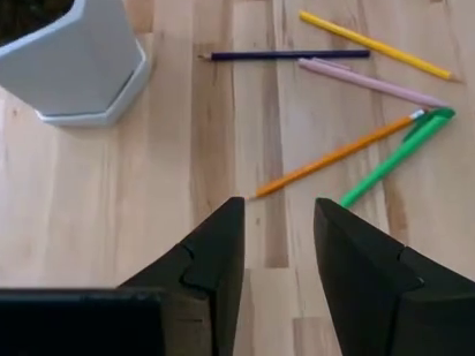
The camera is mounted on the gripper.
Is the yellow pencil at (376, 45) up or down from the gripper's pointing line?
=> The gripper should go up.
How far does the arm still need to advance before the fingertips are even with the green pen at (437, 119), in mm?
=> Approximately 236 millimetres.
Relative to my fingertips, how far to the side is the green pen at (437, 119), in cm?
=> About 16.0 centimetres to the right.
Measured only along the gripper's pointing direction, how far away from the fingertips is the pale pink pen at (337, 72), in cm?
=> 27.9 centimetres or so.
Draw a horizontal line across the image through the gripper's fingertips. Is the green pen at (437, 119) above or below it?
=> In the image, the green pen at (437, 119) is above the gripper's fingertips.
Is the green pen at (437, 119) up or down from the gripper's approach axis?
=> For pointing at the green pen at (437, 119), the required vertical shift in the tool frame is down.
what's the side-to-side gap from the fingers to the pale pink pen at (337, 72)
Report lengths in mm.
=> Looks like 74 millimetres to the right.
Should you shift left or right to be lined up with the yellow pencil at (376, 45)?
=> Easy: right.
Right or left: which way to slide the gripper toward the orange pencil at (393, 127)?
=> It's right for the orange pencil at (393, 127).
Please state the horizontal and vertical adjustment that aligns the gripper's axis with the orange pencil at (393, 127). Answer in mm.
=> Go 122 millimetres to the right and 42 millimetres down.
